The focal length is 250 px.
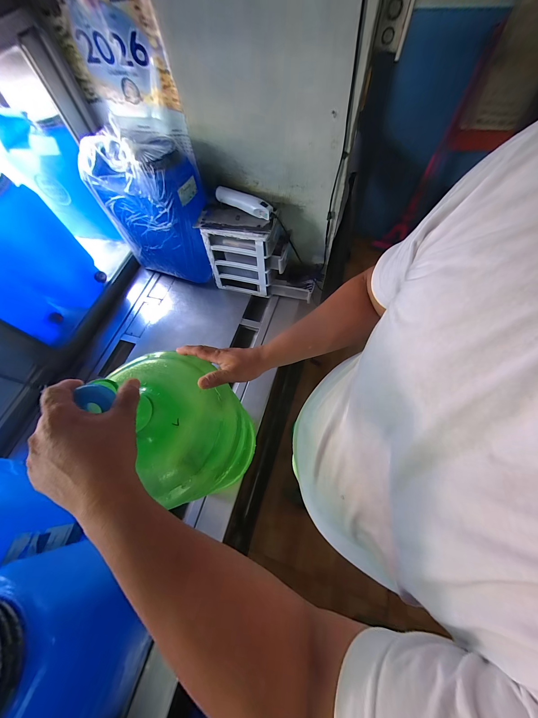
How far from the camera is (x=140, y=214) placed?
2.486 ft

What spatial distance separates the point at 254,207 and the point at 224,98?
23.3 cm

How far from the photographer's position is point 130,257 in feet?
3.460

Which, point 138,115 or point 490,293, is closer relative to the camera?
point 490,293

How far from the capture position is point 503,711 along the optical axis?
0.396 ft

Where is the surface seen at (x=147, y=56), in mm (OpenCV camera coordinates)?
(-285, -713, 594)

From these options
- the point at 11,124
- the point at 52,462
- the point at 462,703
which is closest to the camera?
the point at 462,703

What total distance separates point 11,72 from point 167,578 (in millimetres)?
1384

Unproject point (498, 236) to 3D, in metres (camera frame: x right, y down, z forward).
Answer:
(0.151, -0.080, 0.166)

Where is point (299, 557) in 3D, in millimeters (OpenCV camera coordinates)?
(138, 888, 1128)

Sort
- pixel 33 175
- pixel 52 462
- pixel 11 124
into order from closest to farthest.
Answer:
pixel 52 462
pixel 11 124
pixel 33 175

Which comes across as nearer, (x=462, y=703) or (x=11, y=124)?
(x=462, y=703)

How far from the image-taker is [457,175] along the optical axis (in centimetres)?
155.4

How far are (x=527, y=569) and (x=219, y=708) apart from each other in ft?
0.664

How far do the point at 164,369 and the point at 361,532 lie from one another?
0.347 meters

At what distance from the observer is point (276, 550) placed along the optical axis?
44.71 inches

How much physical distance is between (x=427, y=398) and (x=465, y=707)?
0.162 metres

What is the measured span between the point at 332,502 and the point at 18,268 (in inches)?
42.06

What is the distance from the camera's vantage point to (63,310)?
94.7 cm

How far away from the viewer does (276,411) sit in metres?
1.416

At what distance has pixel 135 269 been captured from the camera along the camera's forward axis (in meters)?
1.069

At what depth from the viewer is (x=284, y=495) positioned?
130.4 centimetres
